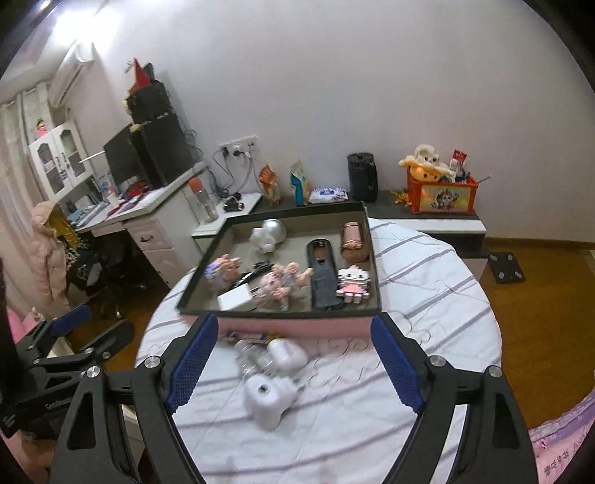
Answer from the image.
<question>If you measured from the camera, would the spot at (416, 315) or the spot at (440, 229) be closer?</question>
<answer>the spot at (416, 315)</answer>
<question>What is the depth value of the spot at (145, 210)?</question>
<answer>90.7 centimeters</answer>
<question>In terms of distance from the camera, does the spot at (123, 259) exceed the spot at (321, 172)? True or false?</question>
<answer>true</answer>
<question>I need the actual distance from the spot at (267, 397) to the spot at (145, 210), not the on-screen one.</question>
<answer>104.1 centimeters</answer>
<question>In this picture, how far from the camera is the spot at (392, 288)?</question>
<answer>30.9 centimeters</answer>
<question>What is the Euclidean distance between the spot at (392, 288) and the spot at (321, 172)?</question>
<answer>99.2 centimeters</answer>
<question>From this vantage point, how far off is the spot at (267, 397)?</question>
<answer>19.4 centimeters</answer>
